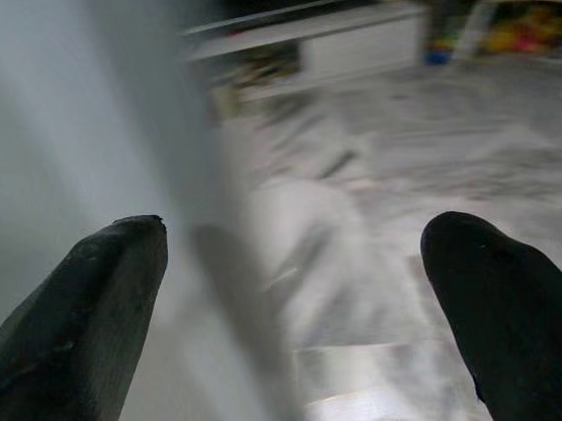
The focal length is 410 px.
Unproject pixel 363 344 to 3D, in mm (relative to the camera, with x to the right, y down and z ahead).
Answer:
(183, 299, 925)

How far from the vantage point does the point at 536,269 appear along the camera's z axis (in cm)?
7.2

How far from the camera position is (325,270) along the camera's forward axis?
111.1 centimetres

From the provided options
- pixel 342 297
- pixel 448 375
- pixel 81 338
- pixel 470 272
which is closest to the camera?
pixel 81 338

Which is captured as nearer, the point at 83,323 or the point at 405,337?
the point at 83,323

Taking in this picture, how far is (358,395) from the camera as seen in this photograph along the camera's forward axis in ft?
2.77

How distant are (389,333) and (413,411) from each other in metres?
0.17

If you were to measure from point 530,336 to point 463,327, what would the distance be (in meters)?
0.02

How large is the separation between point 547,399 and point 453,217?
0.140ft

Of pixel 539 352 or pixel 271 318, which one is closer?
pixel 539 352

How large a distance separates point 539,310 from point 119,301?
0.225ft

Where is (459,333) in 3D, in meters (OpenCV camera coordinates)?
(0.039, 0.027, 0.091)

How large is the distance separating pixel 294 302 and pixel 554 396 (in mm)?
1002

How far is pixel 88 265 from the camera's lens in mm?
70

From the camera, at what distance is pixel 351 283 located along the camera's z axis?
1062mm

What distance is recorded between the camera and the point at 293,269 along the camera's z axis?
1.13 m

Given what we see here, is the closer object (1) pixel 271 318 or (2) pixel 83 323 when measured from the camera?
(2) pixel 83 323

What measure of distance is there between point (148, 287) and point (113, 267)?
20mm

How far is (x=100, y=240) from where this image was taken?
7.7 centimetres

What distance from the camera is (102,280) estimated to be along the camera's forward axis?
2.67 inches

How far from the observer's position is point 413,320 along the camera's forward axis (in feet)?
3.12

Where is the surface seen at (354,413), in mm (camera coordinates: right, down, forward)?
(145, 404, 823)

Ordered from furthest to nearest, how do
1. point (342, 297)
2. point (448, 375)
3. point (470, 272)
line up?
point (342, 297) > point (448, 375) > point (470, 272)
